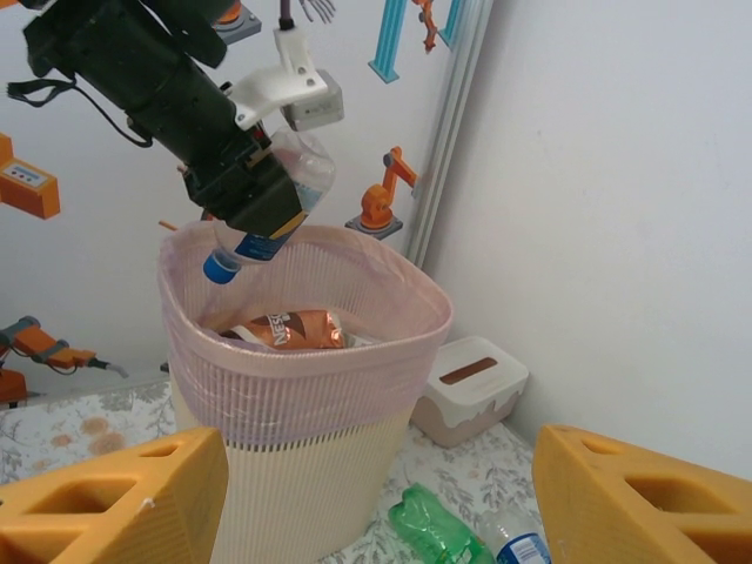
Q1. In the photo, does the bin at x=306, y=389 appear to the left of the hand? True or false?
A1. true

Q2. what's the side-to-side gap from the fingers to the orange-labelled bottle at x=289, y=328
A2. left: 3.5 in

Q3. Depth of the orange-labelled bottle at x=289, y=328 from the viewer?
A3. 18.1 in

